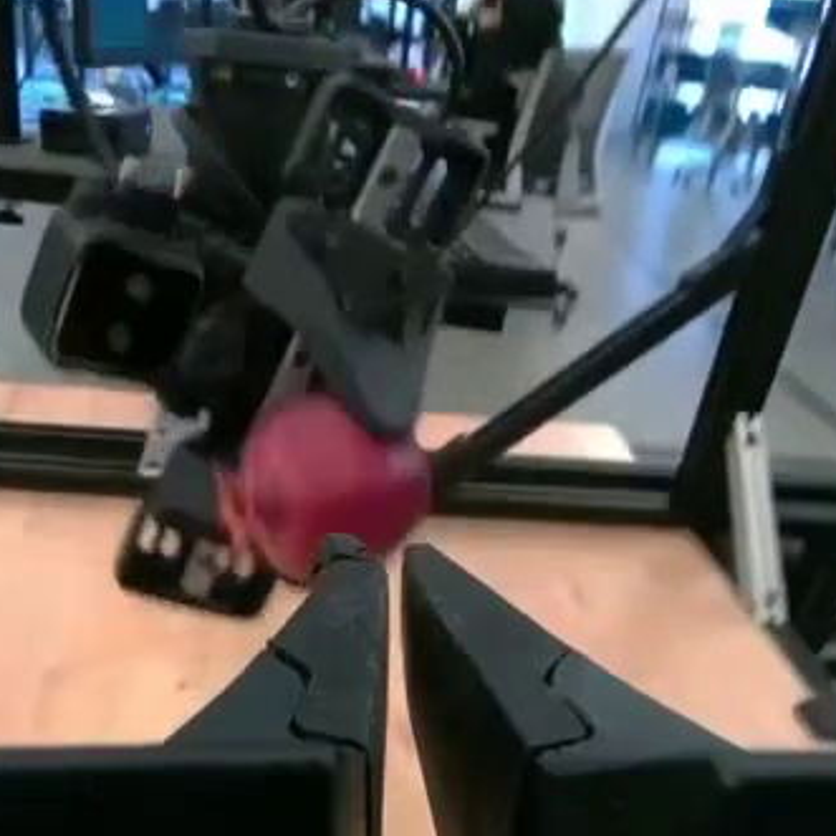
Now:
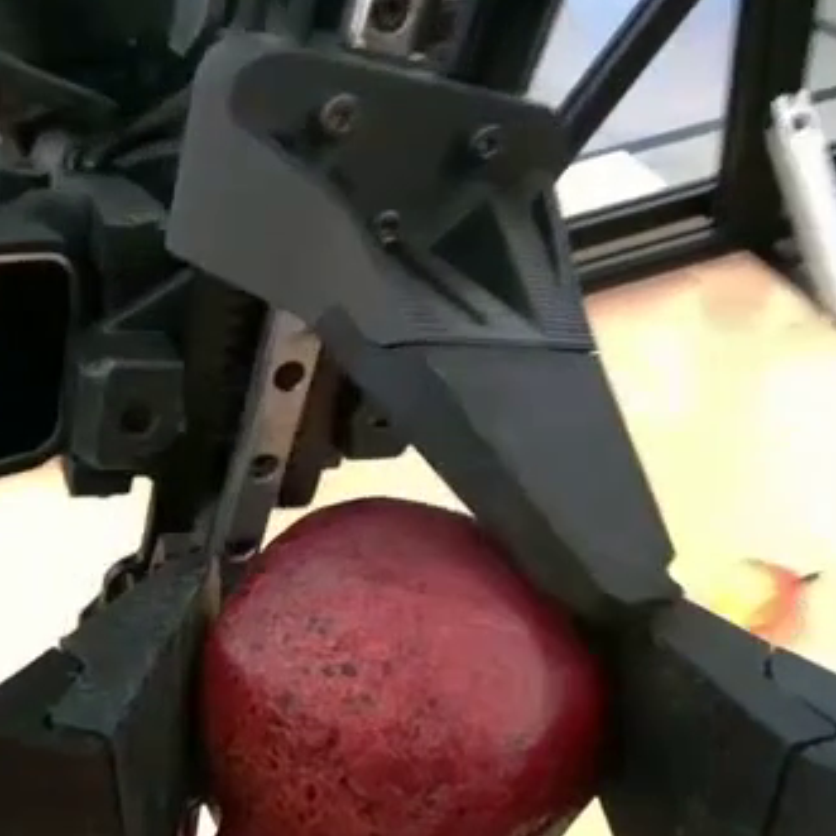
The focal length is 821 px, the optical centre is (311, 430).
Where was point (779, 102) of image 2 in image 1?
[739, 417]
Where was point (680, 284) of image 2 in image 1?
[631, 537]
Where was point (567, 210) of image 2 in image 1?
[554, 453]
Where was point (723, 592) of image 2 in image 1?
hidden
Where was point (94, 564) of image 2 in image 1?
[70, 593]
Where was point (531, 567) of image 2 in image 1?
moved
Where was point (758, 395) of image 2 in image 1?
[669, 641]
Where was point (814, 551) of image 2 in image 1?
hidden
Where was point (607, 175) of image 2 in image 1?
[595, 439]
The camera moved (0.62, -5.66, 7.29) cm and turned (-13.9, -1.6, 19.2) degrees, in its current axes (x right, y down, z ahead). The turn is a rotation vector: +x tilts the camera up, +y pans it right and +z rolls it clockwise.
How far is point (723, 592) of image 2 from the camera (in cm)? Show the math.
In image 1: hidden, so can't triangulate
Estimated depth ~ 36.2 cm
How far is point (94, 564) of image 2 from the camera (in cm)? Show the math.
In image 1: (70, 593)
Lens distortion: small
Corrected for the turn = (70, 593) rotated by (13.9, 1.6, -19.2) degrees = (133, 459)
Shift in y = 459 - 564 = -105 px
Pixels from centre = 459 - 430 = 29 px
Depth = (focal length * move down - pixels from centre * move ahead) / shift = (821 * (-5.66) - 29 * 7.29) / (-105) = (-4646.86 - 211.41) / (-105) = -4858.27 / (-105) = 46.3 cm
